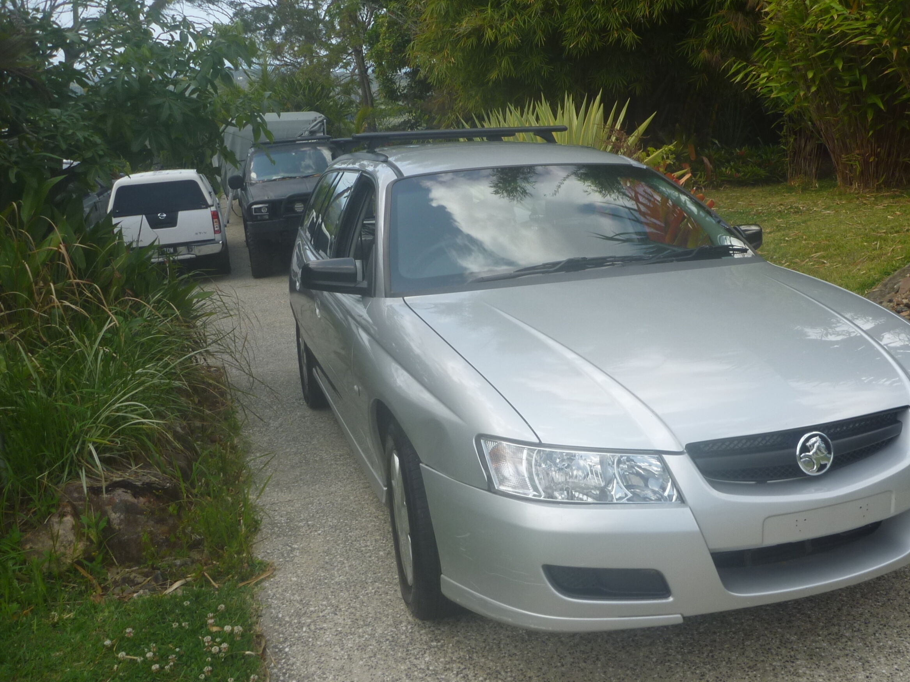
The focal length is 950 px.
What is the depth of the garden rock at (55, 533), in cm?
373.0
